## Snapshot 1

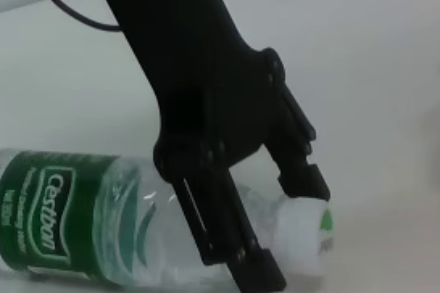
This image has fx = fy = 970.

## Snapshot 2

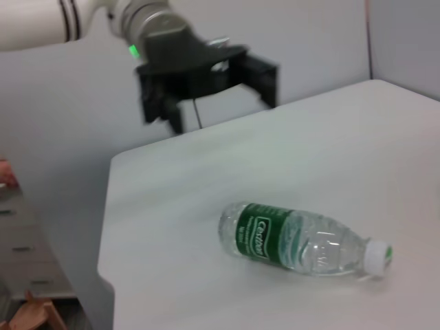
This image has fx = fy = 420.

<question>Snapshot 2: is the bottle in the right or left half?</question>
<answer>right</answer>
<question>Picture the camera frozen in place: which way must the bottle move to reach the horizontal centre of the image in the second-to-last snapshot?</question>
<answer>right</answer>
